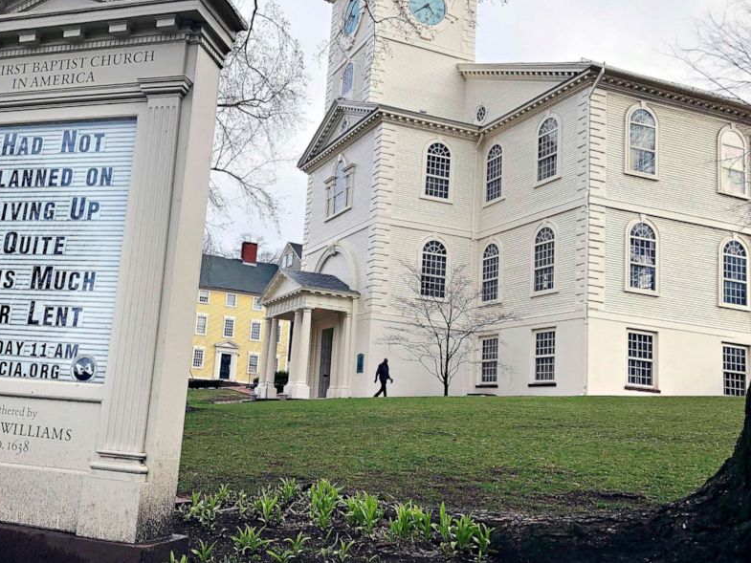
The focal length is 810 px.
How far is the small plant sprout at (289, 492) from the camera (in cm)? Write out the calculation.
Edge pixels: (289, 478), (289, 505)
Real span ≈ 23.4 cm
Apparent span = 505 - 478 = 27 px
Distance from the camera = focal length × real span / apparent span = 810 × 23.4 / 27 = 702.0 cm
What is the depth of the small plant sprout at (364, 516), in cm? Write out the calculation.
Edge pixels: (366, 492), (366, 535)
Real span ≈ 32.6 cm
Apparent span = 535 - 492 = 43 px
Distance from the camera = focal length × real span / apparent span = 810 × 32.6 / 43 = 614.1 cm
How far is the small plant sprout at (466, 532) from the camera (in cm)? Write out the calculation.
Edge pixels: (467, 516), (460, 551)
Real span ≈ 24.6 cm
Apparent span = √((467 - 460)² + (551 - 516)²) = 36 px
Distance from the camera = focal length × real span / apparent span = 810 × 24.6 / 36 = 553.5 cm
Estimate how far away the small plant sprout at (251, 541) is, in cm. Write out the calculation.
Edge pixels: (231, 539), (271, 539)
Real span ≈ 27.9 cm
Apparent span = 271 - 231 = 40 px
Distance from the camera = focal length × real span / apparent span = 810 × 27.9 / 40 = 565.0 cm
